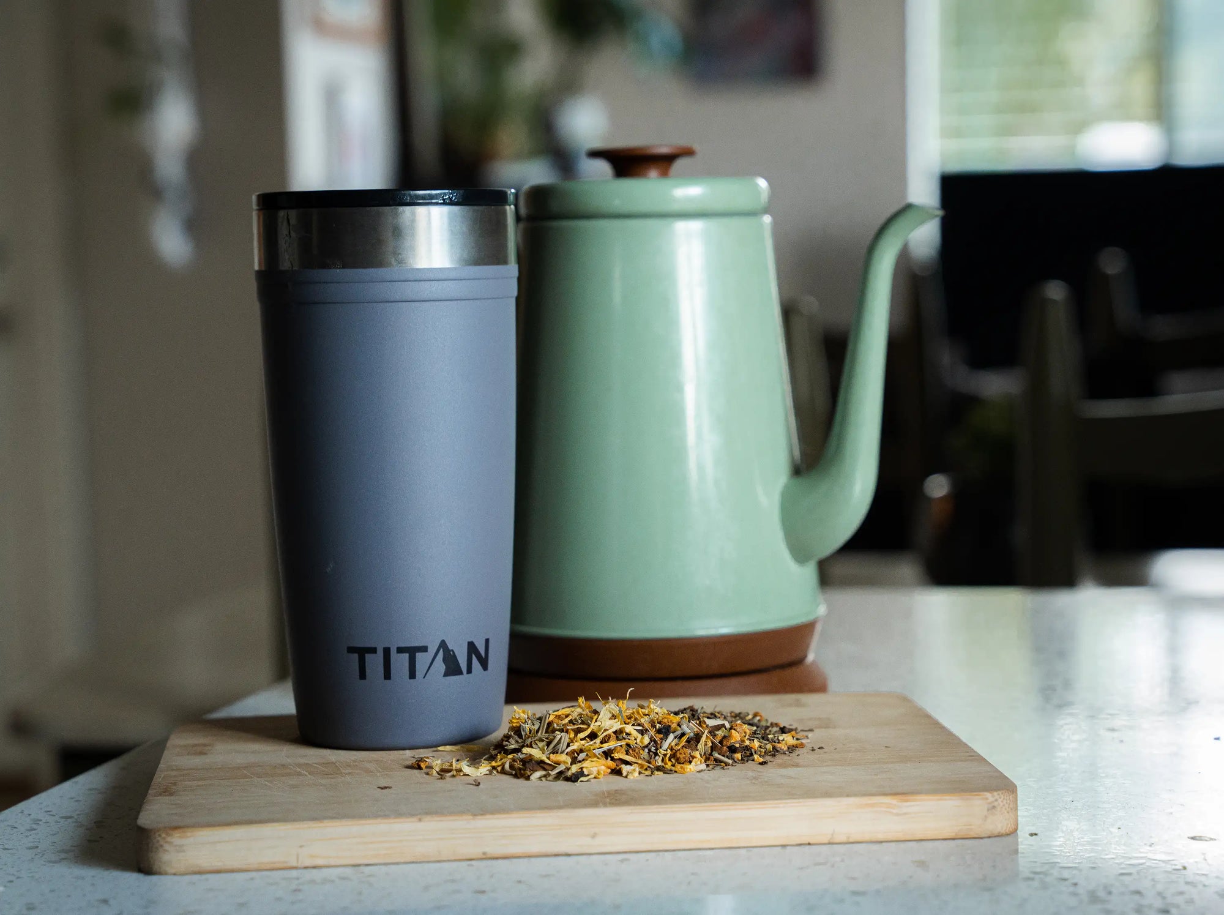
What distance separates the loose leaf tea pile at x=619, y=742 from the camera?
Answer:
752 millimeters.
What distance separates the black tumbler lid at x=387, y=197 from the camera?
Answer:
747 millimeters.
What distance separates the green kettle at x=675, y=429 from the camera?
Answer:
854 millimeters.
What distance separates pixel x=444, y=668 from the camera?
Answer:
779 millimeters.
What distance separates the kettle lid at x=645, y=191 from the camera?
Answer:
855 millimeters.
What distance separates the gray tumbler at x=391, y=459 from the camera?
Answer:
762 millimeters.
